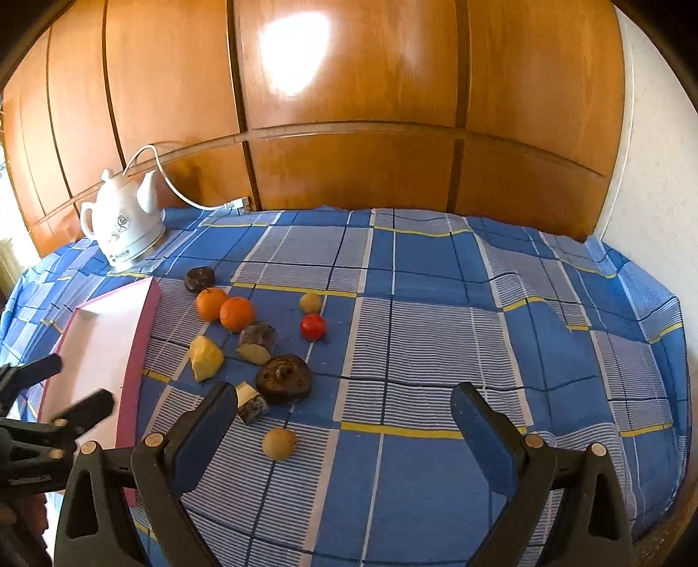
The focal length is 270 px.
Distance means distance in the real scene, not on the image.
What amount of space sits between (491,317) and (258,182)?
478mm

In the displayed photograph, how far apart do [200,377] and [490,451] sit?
0.244m

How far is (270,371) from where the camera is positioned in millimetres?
219

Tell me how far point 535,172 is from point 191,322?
0.625 metres

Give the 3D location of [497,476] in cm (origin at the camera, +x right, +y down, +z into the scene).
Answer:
(4.8, 5.4, 6.1)

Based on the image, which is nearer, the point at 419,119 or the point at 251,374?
the point at 251,374

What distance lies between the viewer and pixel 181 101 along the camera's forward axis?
0.348 meters

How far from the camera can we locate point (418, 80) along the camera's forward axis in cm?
30.9

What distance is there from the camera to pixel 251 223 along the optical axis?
460mm

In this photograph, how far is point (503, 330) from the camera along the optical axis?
0.875 feet

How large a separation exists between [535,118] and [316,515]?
62.5 cm

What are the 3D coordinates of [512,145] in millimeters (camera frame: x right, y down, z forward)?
(306, -288, 350)

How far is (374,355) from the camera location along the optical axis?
254 mm

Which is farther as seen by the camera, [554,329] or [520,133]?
[520,133]

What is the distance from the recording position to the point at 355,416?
0.691 ft

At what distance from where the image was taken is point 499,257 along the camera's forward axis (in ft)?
1.102

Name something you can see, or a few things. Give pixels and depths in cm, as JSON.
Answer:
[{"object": "white ceramic kettle", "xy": [124, 227], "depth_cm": 35.3}, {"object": "red fruit", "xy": [313, 326], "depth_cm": 26.3}, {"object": "yellow chunk", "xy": [206, 358], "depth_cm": 22.7}]

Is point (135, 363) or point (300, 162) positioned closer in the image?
point (135, 363)
